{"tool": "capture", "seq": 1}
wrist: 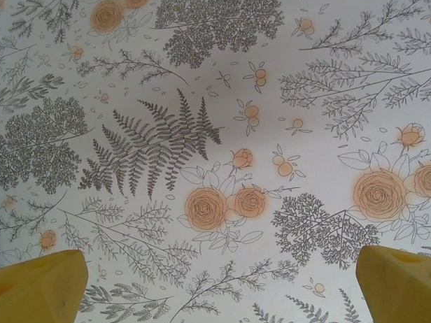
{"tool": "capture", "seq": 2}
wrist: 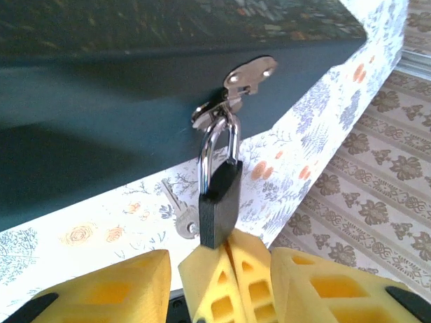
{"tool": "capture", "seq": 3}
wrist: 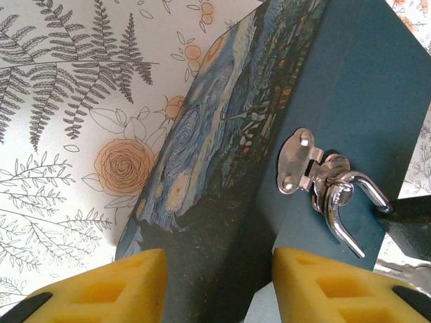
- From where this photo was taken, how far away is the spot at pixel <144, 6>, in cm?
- The spot at pixel <144, 6> sits about 19 cm away.
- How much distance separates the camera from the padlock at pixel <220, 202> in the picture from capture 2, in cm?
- Close to 11 cm.
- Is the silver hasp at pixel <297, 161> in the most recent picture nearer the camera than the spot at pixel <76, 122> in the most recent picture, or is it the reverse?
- I'd say the silver hasp at pixel <297, 161> in the most recent picture.
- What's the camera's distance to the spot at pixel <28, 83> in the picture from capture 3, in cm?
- I'd say 17 cm.
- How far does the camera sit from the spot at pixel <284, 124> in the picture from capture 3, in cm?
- Roughly 9 cm from the viewpoint.
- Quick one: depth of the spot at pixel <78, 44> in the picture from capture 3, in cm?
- 18 cm.
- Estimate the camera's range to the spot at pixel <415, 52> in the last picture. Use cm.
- Looks like 12 cm.
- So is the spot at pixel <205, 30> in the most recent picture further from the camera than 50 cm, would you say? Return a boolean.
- false
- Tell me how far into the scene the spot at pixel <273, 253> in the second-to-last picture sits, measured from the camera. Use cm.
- 9 cm or so.
